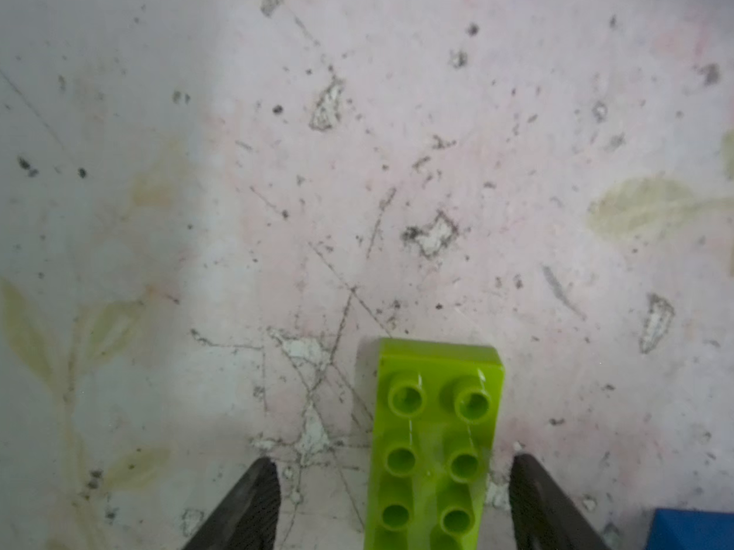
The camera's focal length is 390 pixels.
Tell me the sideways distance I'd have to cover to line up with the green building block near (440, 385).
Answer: 1.1cm to the right to line up with the green building block near (440, 385).
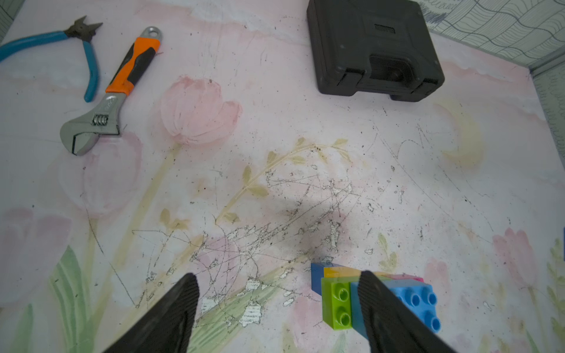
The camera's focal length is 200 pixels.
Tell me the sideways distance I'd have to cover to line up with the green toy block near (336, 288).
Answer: 4.7cm to the right to line up with the green toy block near (336, 288).
